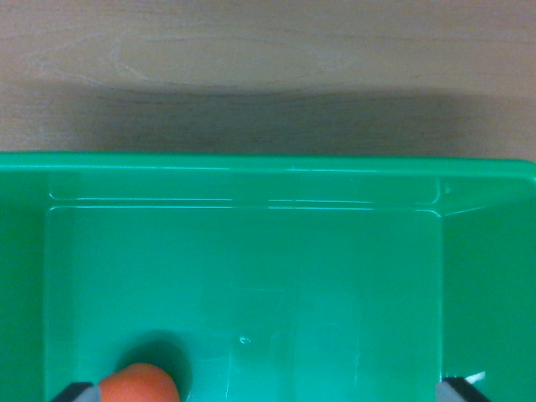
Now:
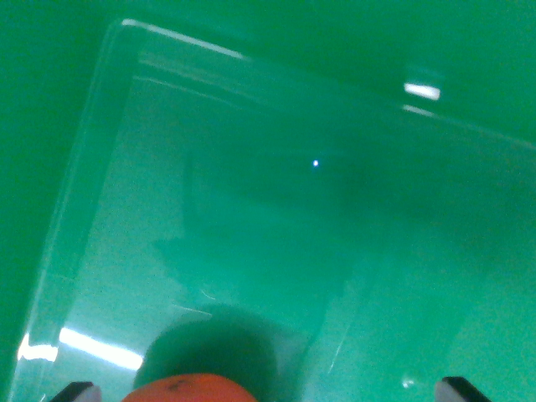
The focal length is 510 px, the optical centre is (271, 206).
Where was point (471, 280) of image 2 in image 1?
[256, 279]
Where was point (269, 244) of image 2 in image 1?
[152, 293]
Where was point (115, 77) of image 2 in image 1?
[54, 236]
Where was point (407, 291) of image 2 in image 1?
[227, 294]
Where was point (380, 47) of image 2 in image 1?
[163, 194]
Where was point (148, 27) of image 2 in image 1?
[63, 208]
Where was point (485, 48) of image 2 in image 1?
[196, 189]
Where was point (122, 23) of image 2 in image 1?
[50, 209]
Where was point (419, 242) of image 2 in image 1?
[225, 269]
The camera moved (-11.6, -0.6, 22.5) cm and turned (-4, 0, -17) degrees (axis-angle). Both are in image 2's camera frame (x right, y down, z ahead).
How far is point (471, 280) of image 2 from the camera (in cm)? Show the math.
Same point in image 1: (256, 279)
Lens distortion: small
Corrected for the turn = (256, 279) rotated by (4, 0, 17) degrees = (241, 236)
Parallax in x = 241 - 471 = -230 px
Pixels from centre = 241 - 271 = -30 px
Depth = (focal length * move right - pixels from centre * move ahead) / parallax = (510 * (-11.6) - (-30) * 22.5) / (-230) = (-5916 - (-675)) / (-230) = -5241 / (-230) = 22.8 cm
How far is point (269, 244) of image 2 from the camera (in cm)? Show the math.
Same point in image 1: (152, 293)
Lens distortion: small
Corrected for the turn = (152, 293) rotated by (4, 0, 17) degrees = (138, 219)
Parallax in x = 138 - 269 = -131 px
Pixels from centre = 138 - 271 = -133 px
Depth = (focal length * move right - pixels from centre * move ahead) / parallax = (510 * (-11.6) - (-133) * 22.5) / (-131) = (-5916 - (-2992.5)) / (-131) = -2923.5 / (-131) = 22.3 cm
